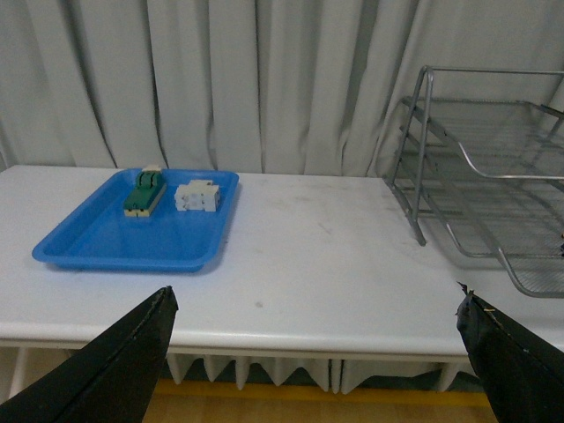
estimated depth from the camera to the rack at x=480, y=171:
451 mm
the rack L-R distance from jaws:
Right 249 mm
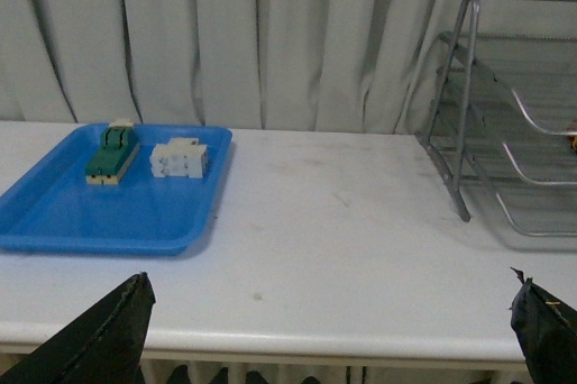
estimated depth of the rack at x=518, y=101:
458 mm
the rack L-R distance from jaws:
Right 229 mm
